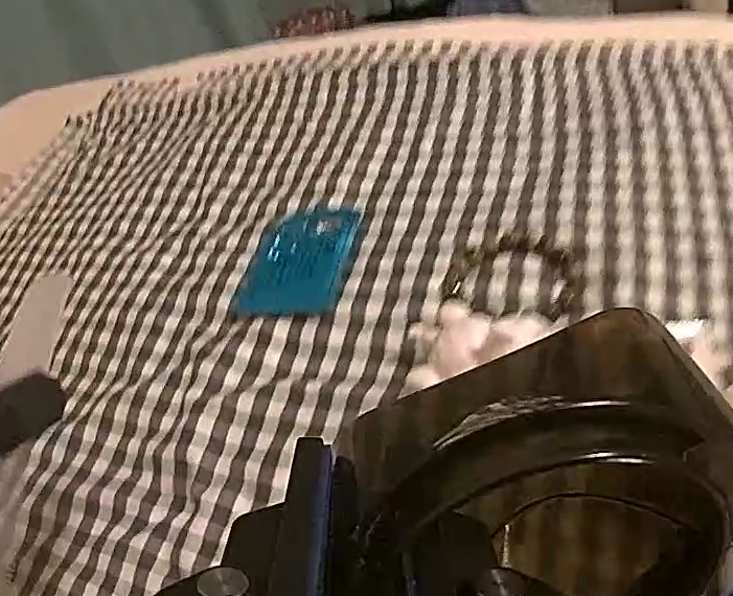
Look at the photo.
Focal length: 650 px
**Question:** What depth would a depth sensor at the camera report for the spot at (312,291)? No need to be exact.
**Answer:** ~41 cm

**Question:** Between the blue blister card near (301,261) and the white plush toy near (463,340), which is further from where the shot was taken?
**Answer:** The blue blister card

**Question:** Answer this for the image: the gingham bedspread near (170,429) closer to the camera than the spot at (371,578)?
**Answer:** No

**Question:** What's the additional depth of the spot at (152,39) compared with the spot at (645,174)? No need to be exact.
**Answer:** ~93 cm

**Question:** closest to cam between the spot at (404,344) and the spot at (404,545)?
**Answer:** The spot at (404,545)

**Question:** So how far away from us is the spot at (222,438) in this picture? No need to be exact.
**Answer:** ~36 cm

**Question:** Between the gingham bedspread near (170,429) and the blue blister card near (301,261), what's the distance? No need to be exact.
**Answer:** ~14 cm

**Question:** how far between the spot at (645,174) and the white plush toy near (463,340)
No need to be exact.
**Answer:** ~19 cm

